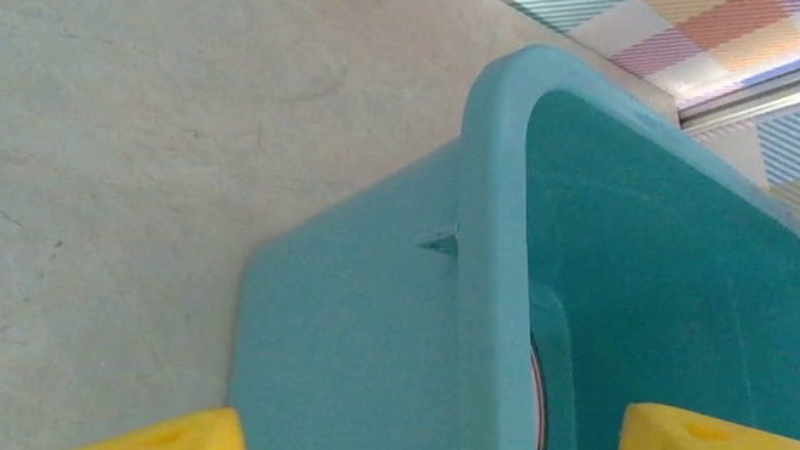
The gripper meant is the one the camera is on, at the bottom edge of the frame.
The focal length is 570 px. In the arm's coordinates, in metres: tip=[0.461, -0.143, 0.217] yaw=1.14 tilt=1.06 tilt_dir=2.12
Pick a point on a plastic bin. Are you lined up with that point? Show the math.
Plastic bin: at (572, 222)
Spot straight below the gripper: (83, 435)
Gap right in the picture ~ 0.197 m
Gap up in the picture ~ 0.111 m
Picture right, in the arm's axes = (cos(yaw), sin(yaw)) = (cos(1.14), sin(1.14)) = (0.418, 0.909)
Picture up, in the arm's axes = (-sin(yaw), cos(yaw)) = (-0.909, 0.418)
Move = gap right * picture right + gap up * picture up = 0.197 * (0.418, 0.909) + 0.111 * (-0.909, 0.418) = (-0.019, 0.225) m
Target = tip + move = (0.461, -0.143) + (-0.019, 0.225) = (0.442, 0.082) m
Length of the move = sqrt((-0.019)**2 + 0.225**2) = 0.226 m
Lined up (within 0.02 m)? 0.226 >= 0.02, so no
